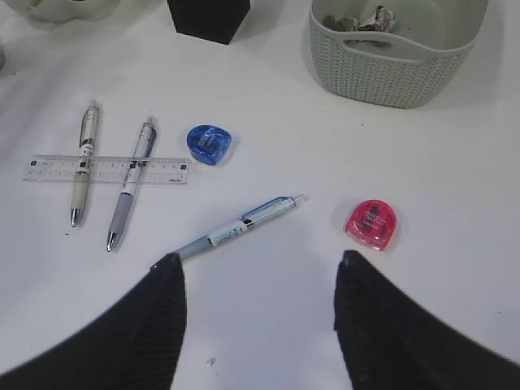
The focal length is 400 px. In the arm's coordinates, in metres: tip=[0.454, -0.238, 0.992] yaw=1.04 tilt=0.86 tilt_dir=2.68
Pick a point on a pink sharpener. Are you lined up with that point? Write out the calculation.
Pink sharpener: pixel (373, 223)
Going straight down, the gripper lands at: (275, 324)
Error right in the picture ≈ 0.085 m
Error up in the picture ≈ 0.079 m
Picture right, in the arm's axes = (cos(yaw), sin(yaw)) = (cos(1.04), sin(1.04)) = (0.506, 0.862)
Picture up, in the arm's axes = (-sin(yaw), cos(yaw)) = (-0.862, 0.506)
Move = error right × picture right + error up × picture up = 0.085 × (0.506, 0.862) + 0.079 × (-0.862, 0.506) = (-0.025, 0.113) m
Goal = tip + move = (0.454, -0.238) + (-0.025, 0.113) = (0.429, -0.125) m
Length of the move = √((-0.025)² + 0.113²) = 0.116 m
Lined up (within 0.02 m)? 0.116 ≥ 0.02, so no
